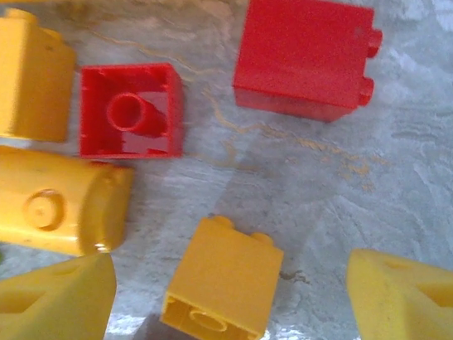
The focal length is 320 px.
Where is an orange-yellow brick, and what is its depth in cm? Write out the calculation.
Pixel: (16, 63)
Endpoints: (8, 136), (20, 11)
Size in pixels = sqrt((20 - 8)^2 + (136 - 11)^2) = 126 px
True size ≈ 4.3 cm
Distance = focal length * true size / size in pixels = 320 * 4.3 / 126 = 10.9 cm
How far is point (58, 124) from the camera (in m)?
0.125
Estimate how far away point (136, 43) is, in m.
0.133
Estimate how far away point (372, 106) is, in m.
0.126
